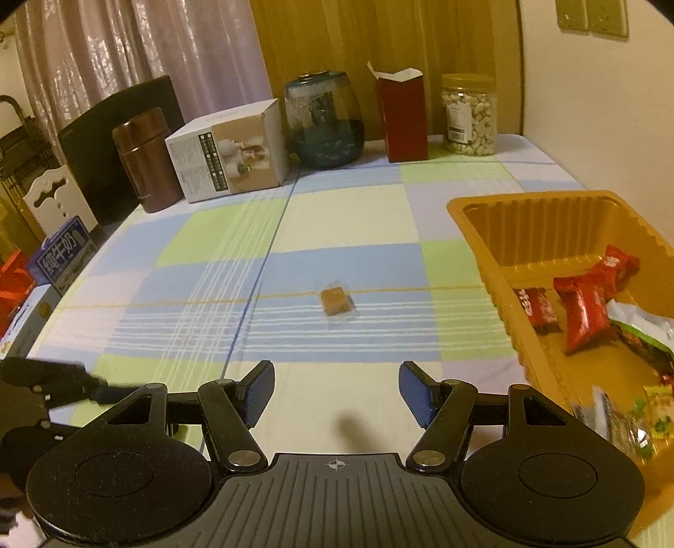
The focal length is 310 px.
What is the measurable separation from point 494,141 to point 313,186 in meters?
0.33

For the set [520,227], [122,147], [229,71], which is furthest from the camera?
[229,71]

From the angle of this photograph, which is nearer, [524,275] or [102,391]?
[102,391]

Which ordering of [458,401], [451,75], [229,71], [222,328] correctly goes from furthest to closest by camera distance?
[229,71]
[451,75]
[222,328]
[458,401]

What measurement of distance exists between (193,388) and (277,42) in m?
0.58

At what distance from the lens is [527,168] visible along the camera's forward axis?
41.5 cm

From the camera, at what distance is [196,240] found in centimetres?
42.3

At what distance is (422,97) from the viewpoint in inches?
15.72

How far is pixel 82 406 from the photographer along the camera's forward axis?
0.24 m

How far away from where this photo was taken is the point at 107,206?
808mm

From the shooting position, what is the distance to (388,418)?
197 mm

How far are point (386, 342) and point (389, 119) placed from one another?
1.189ft

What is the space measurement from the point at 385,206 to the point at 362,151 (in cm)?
21.3

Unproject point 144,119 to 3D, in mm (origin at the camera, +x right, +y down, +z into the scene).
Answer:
(-350, -319, 440)

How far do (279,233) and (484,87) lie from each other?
15.72 inches

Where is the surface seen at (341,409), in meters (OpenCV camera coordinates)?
(0.005, 0.081, 0.208)

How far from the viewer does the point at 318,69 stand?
1.586 feet

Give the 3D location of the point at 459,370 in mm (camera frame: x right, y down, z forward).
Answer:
(90, 56, 211)

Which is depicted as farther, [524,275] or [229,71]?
[229,71]

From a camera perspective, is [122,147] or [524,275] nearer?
[524,275]

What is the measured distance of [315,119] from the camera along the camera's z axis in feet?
1.47

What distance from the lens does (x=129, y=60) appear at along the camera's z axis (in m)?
0.99

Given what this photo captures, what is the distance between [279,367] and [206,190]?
398 mm
